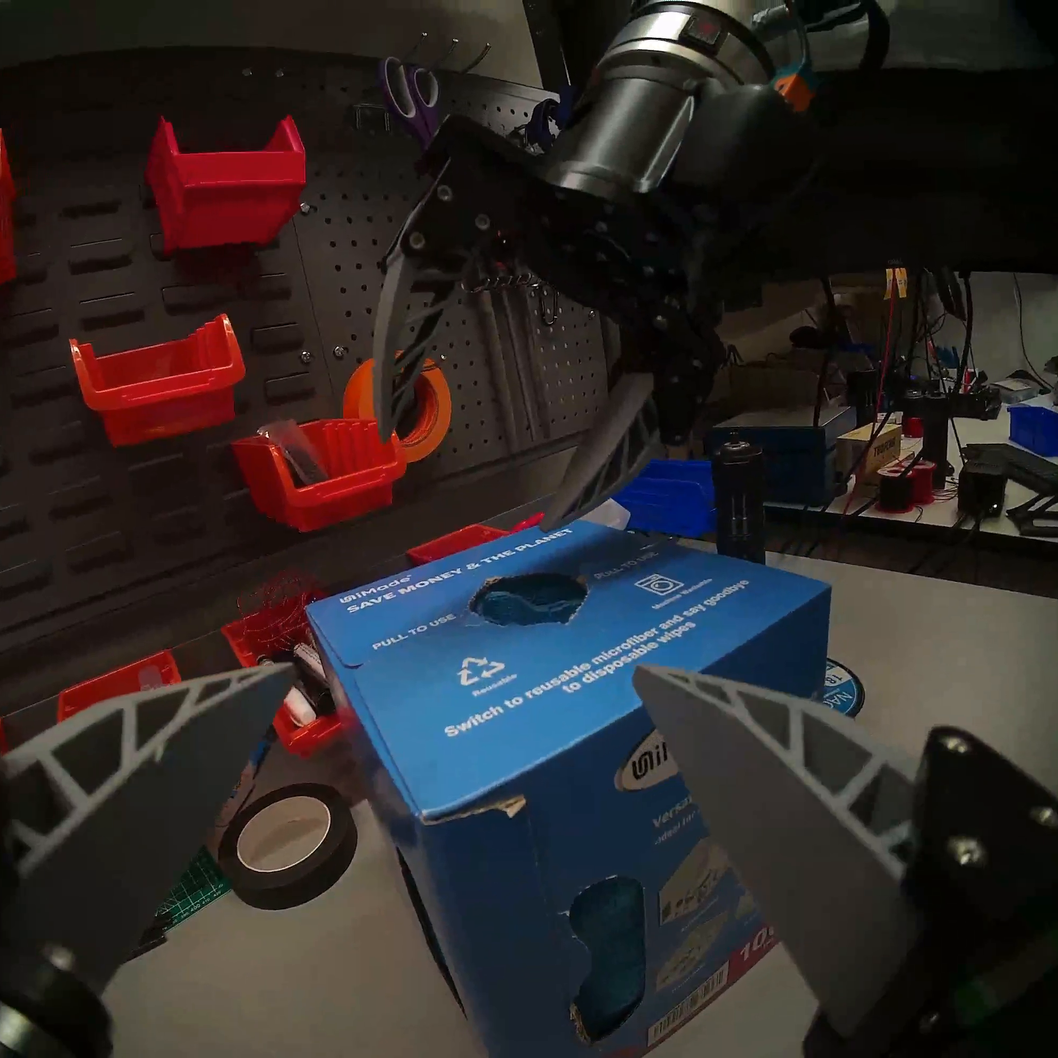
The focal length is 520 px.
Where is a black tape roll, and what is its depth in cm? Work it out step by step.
Pixel: (289, 843)
Edges: (228, 875), (352, 817)
Size in pixels = √((352 − 228)² + (875 − 817)²) = 137 px
True size ≈ 10.6 cm
Distance from the camera = focal length × true size / size in pixels = 520 × 10.6 / 137 = 40.2 cm
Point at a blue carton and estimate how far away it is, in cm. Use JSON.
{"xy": [583, 912], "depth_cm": 16.0}
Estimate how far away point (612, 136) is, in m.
0.17
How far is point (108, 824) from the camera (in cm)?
5.8
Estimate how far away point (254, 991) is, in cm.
28.8
